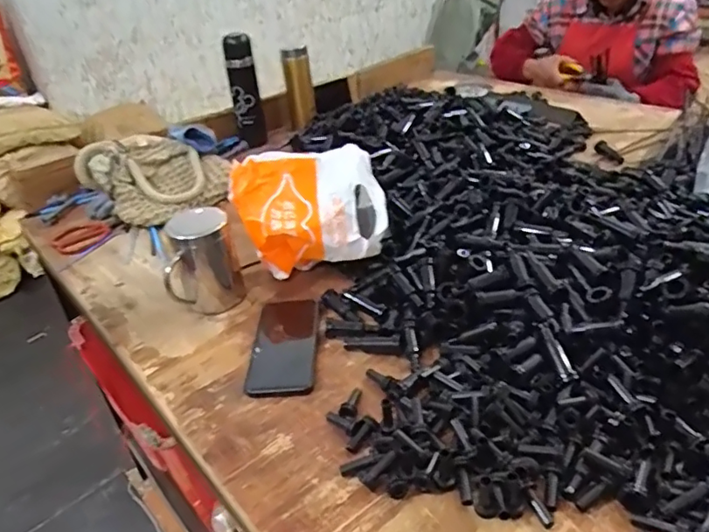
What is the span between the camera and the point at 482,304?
60.9 cm

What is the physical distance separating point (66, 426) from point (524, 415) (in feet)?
4.52

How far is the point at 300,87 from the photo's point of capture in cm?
119.9

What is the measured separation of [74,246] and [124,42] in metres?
1.85

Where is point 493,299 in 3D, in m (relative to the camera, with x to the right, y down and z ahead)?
(0.153, 0.037, 0.608)

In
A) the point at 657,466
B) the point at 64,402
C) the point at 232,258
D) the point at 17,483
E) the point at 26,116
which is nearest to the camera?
the point at 657,466

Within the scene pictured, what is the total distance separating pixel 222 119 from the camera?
3.830ft

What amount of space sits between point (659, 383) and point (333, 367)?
32.0 centimetres

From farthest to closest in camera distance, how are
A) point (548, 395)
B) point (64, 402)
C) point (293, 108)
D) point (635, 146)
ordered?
1. point (64, 402)
2. point (293, 108)
3. point (635, 146)
4. point (548, 395)

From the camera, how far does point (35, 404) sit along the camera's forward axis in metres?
1.52

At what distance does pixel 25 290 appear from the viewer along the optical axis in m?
1.90

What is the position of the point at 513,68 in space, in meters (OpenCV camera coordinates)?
(0.460, -0.571, 1.603)

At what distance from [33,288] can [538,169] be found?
1804mm

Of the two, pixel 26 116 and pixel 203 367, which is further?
pixel 26 116

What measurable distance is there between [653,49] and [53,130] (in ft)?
6.55

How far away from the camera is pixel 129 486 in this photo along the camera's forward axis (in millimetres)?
1341

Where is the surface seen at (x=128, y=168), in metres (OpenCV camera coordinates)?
(-0.415, -0.179, 0.990)

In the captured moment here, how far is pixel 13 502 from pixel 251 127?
108.8 cm

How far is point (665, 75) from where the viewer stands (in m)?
1.40

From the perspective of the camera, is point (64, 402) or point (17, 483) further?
point (64, 402)

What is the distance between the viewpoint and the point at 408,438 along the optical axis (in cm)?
48.9

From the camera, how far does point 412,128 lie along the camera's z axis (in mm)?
1035
